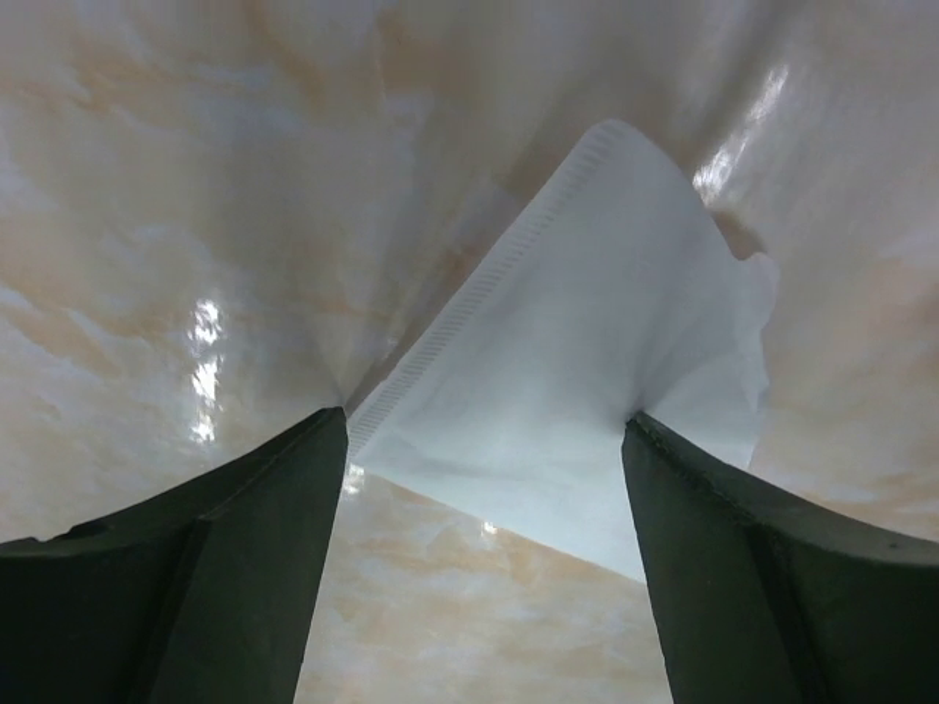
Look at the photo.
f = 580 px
- Which way is the white paper coffee filter at (611,307), left or right of the gripper jaws?
A: right B: left
- A
